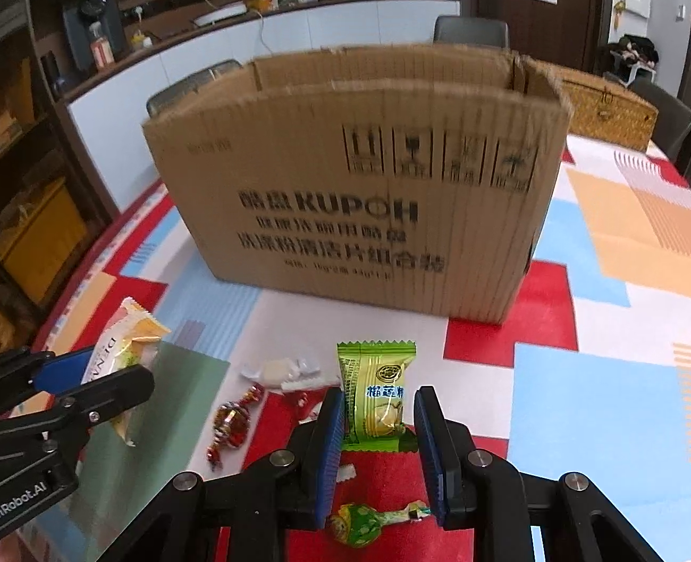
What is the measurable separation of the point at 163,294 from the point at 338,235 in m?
0.198

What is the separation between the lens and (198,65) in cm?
98.0

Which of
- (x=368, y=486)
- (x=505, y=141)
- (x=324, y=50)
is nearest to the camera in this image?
(x=505, y=141)

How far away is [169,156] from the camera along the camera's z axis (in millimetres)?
171

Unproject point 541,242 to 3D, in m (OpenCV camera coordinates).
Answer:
(0.171, -0.037, 0.251)

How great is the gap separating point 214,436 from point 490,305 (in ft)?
0.616

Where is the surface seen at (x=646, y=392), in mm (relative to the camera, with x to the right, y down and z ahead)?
(209, 74, 146)

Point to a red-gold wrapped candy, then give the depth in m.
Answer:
(232,423), 0.171 m

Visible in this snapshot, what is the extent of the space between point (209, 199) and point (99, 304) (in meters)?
0.225

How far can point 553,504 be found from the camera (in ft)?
0.178

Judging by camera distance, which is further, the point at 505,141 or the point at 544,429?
the point at 544,429

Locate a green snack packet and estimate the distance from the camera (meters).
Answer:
(378, 391), 0.116 meters

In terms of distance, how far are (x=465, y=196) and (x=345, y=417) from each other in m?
0.106

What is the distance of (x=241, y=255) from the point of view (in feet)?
0.751

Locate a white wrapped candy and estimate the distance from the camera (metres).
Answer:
[277, 370], 0.199 metres

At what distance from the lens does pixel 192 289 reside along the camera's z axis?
276 millimetres

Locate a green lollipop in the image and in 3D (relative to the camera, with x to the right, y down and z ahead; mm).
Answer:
(362, 525), at (5, 113, 122)

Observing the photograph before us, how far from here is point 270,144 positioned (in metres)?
0.147

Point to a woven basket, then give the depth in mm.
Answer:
(609, 109), 345 mm

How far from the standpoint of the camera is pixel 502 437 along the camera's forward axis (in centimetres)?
15.6

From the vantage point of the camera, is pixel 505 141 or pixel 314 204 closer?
pixel 505 141

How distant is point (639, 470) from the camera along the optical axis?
11.5cm
